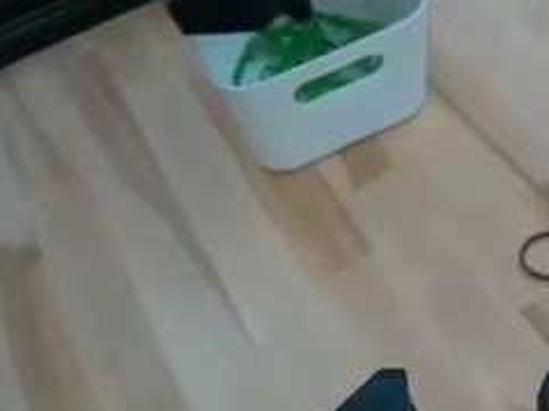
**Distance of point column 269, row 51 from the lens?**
551 millimeters

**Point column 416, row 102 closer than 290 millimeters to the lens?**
no

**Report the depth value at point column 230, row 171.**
511 millimeters

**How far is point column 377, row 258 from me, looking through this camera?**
434 millimeters

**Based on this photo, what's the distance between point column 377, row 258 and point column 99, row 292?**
169 millimeters

